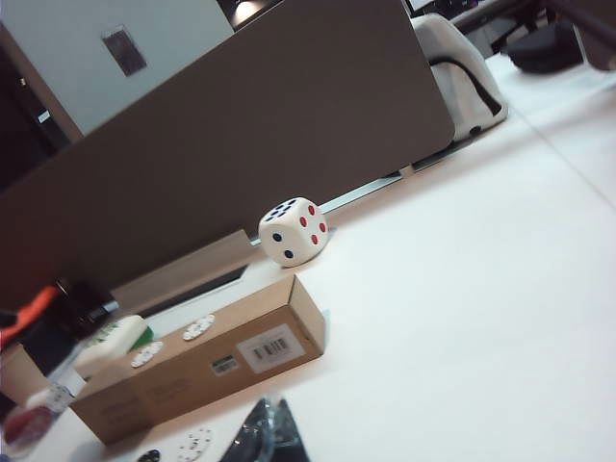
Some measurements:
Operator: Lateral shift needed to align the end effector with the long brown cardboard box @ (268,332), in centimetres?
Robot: left: 4.1 centimeters
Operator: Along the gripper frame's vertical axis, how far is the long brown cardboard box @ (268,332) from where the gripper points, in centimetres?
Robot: down: 23.1 centimeters
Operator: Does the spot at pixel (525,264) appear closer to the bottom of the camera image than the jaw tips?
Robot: no
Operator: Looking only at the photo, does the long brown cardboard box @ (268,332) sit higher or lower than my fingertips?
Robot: higher
